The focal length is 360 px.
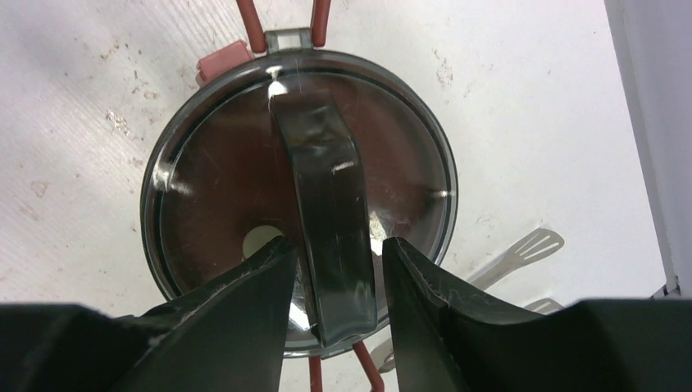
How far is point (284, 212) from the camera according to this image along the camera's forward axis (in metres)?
0.161

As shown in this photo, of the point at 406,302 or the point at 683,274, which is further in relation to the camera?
the point at 683,274

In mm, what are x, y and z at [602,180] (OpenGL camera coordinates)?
(336, 21, -464)

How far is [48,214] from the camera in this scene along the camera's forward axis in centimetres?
28.2

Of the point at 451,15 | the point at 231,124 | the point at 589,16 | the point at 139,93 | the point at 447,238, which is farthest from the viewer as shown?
the point at 589,16

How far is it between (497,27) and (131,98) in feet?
1.129

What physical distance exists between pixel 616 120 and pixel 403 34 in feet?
1.021

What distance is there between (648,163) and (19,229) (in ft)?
2.316

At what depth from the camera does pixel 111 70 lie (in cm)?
26.8

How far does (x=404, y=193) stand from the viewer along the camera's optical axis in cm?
16.7

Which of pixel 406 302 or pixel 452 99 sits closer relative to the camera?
pixel 406 302

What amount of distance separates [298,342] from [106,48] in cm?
25.8

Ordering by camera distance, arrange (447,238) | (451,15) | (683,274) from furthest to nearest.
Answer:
(683,274)
(451,15)
(447,238)

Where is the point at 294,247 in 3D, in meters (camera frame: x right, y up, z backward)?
(-0.020, -0.020, -0.136)

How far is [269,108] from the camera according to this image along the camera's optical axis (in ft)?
0.442

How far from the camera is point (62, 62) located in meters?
0.258

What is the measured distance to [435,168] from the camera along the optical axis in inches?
6.55

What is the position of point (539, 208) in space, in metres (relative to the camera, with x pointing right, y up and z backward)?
(0.242, -0.016, -0.444)

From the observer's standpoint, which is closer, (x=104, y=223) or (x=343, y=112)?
(x=343, y=112)

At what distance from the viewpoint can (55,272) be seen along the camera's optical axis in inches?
11.65

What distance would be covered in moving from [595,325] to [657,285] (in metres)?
0.736

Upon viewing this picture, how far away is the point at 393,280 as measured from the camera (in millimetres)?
119
